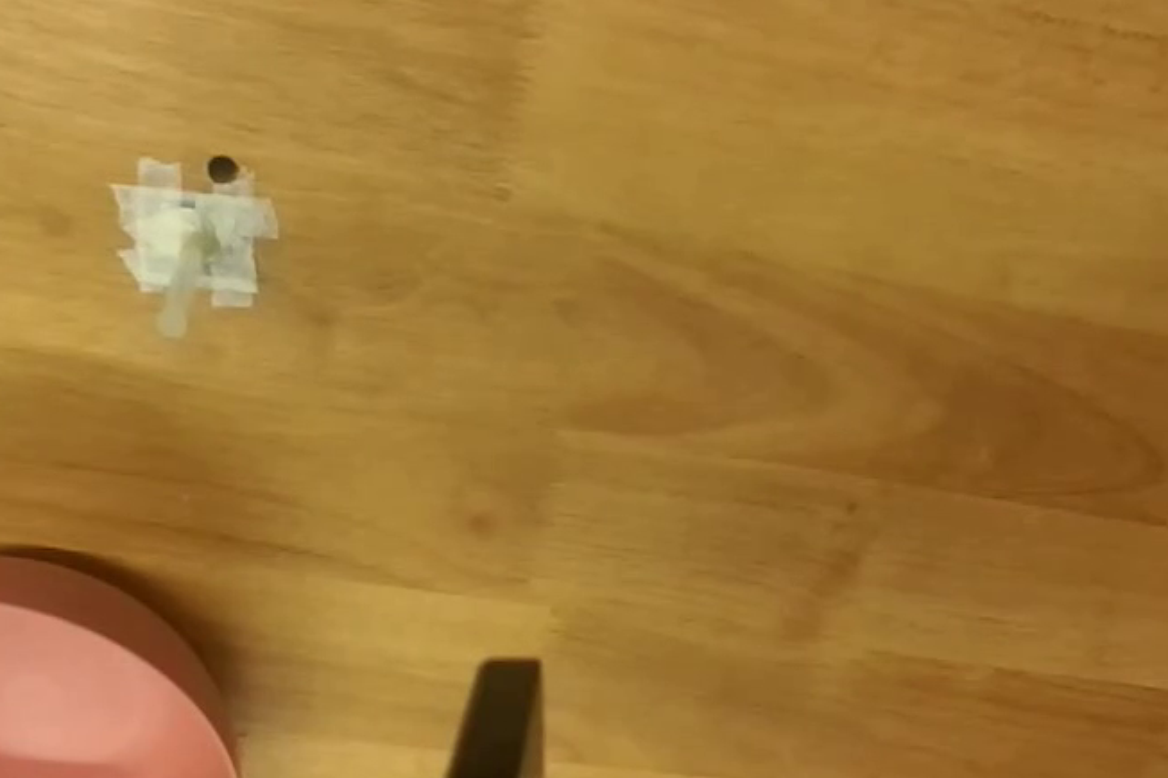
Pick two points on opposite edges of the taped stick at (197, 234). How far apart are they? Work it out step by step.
Physical size: about 4.8 cm
Opposite edges: (166, 162), (229, 307)
Size in the image = sqrt((229 - 166)^2 + (307 - 162)^2) = 158 px
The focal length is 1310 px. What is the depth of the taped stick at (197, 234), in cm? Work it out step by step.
Distance from the camera = focal length * physical size / size in the image = 1310 * 4.8 / 158 = 39.8 cm
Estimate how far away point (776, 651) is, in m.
0.534
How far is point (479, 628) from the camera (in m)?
0.511
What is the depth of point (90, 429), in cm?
44.9
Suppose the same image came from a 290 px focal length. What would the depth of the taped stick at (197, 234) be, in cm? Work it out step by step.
Distance from the camera = focal length * physical size / size in the image = 290 * 4.8 / 158 = 8.8 cm
